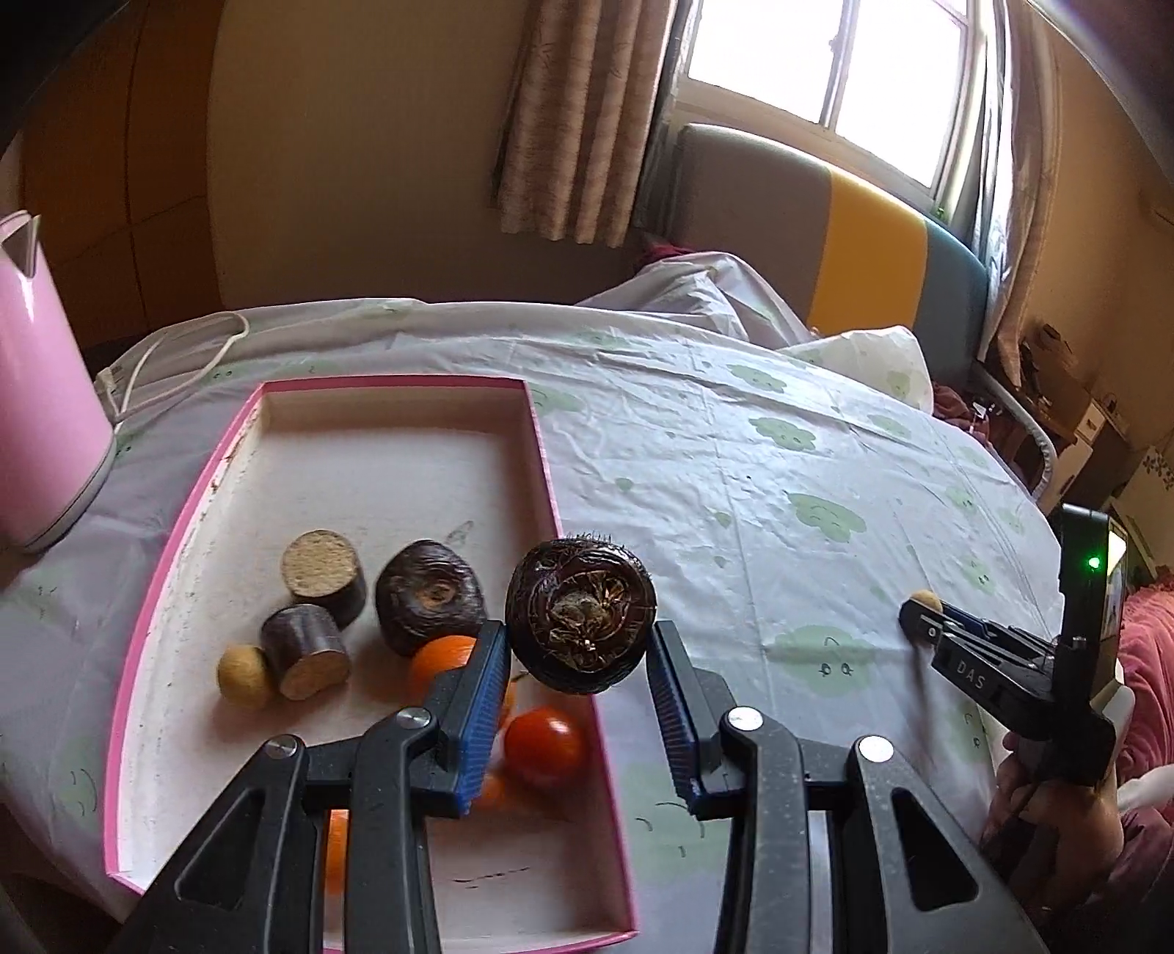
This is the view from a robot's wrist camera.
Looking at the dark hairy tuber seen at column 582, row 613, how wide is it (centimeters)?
3.8 centimeters

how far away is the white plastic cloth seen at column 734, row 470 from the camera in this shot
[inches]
12.2 inches

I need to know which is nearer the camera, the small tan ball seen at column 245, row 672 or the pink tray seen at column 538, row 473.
the small tan ball

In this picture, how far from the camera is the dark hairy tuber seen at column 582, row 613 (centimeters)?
11.3 centimeters

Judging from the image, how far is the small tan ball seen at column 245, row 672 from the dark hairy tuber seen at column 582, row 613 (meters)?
0.130 meters

